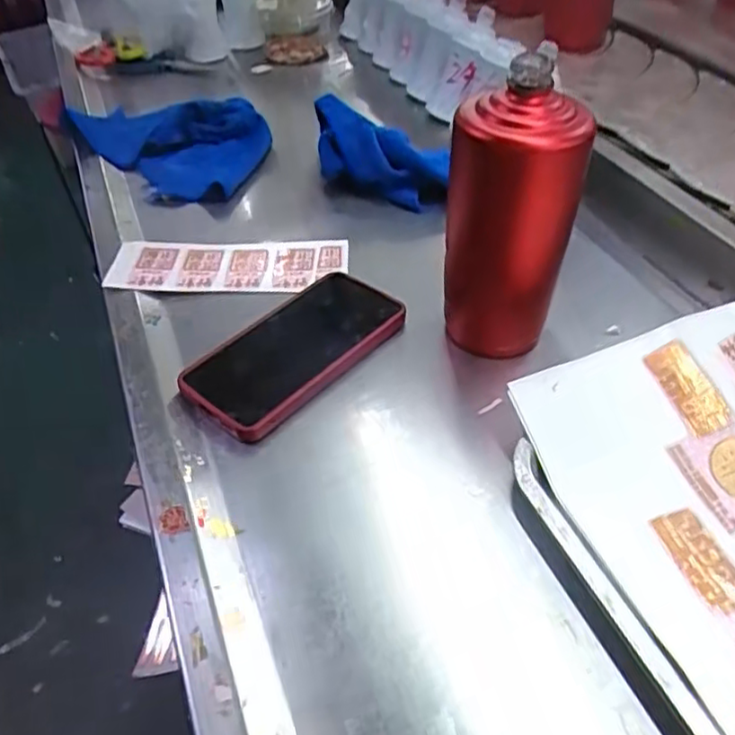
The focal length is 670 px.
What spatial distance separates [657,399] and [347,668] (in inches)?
9.96

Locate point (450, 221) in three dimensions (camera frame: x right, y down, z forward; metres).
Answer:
(0.056, -0.098, 0.451)

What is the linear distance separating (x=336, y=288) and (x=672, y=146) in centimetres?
39.6

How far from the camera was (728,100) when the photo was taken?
2.446ft

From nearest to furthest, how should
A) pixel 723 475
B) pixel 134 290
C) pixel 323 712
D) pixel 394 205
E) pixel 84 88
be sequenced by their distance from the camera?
pixel 323 712, pixel 723 475, pixel 134 290, pixel 394 205, pixel 84 88

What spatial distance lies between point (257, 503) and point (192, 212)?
37.5 cm

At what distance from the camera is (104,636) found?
3.517ft

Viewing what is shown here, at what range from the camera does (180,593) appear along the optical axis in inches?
14.35

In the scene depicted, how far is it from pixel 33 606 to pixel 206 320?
836mm

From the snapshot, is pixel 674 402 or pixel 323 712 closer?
pixel 323 712

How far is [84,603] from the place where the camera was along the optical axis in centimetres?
111.8

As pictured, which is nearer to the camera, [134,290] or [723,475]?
[723,475]

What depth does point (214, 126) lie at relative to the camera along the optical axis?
0.759 metres

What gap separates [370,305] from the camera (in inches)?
20.44

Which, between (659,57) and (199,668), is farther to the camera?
(659,57)

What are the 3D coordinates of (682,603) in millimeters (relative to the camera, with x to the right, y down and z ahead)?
(166, 124, 352)

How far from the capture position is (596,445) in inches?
16.16

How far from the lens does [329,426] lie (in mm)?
451

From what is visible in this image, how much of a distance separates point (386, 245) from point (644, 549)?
1.358ft

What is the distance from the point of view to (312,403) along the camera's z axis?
0.463 meters

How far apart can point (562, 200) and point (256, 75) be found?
2.401ft

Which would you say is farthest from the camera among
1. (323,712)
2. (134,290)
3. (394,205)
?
(394,205)

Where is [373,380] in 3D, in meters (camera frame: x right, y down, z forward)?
(0.004, 0.009, 0.477)
